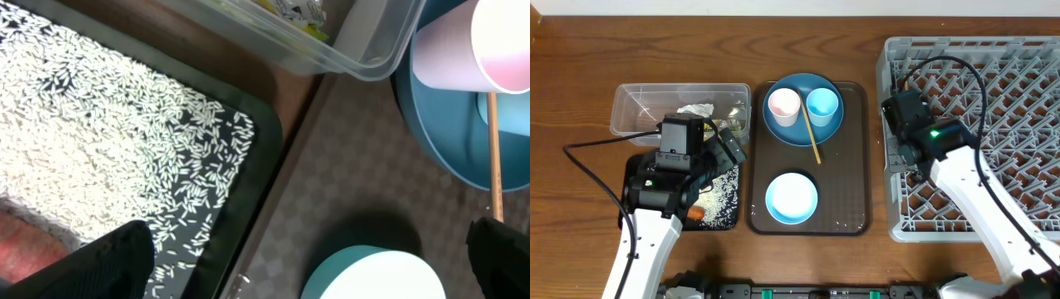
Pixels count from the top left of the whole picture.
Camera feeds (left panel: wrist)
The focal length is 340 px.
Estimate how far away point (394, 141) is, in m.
0.30
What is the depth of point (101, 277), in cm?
7.3
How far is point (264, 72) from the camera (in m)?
0.26
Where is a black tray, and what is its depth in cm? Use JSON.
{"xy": [245, 180], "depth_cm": 25.2}
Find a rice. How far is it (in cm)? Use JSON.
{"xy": [77, 117], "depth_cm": 21.4}
